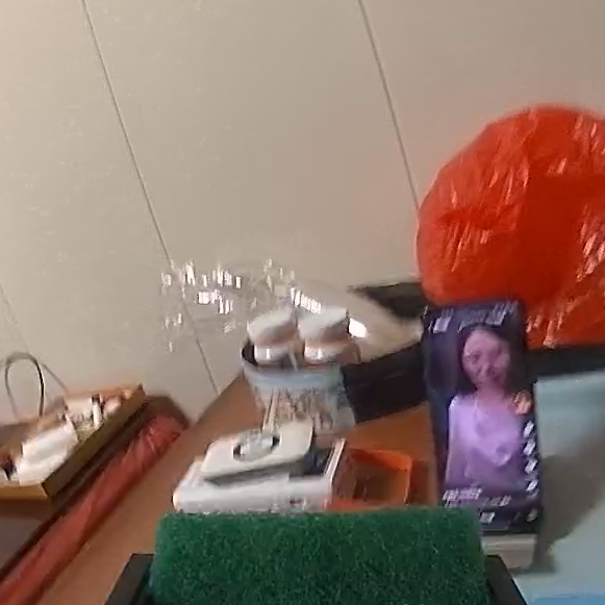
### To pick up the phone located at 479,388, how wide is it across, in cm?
7.2 centimetres.

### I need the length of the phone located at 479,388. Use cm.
15.6 centimetres.

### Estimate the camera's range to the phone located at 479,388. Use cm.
42.3 centimetres.

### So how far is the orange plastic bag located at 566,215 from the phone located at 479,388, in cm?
22.3 centimetres.

